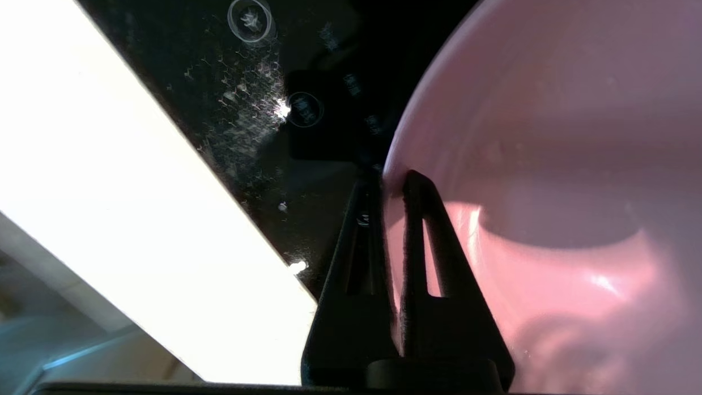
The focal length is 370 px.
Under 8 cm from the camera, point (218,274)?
No
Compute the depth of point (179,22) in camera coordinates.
10.4 cm
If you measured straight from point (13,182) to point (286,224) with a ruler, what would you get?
10.9 cm
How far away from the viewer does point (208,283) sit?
17.0 cm
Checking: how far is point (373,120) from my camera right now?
11.6 cm
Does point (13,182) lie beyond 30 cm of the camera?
No
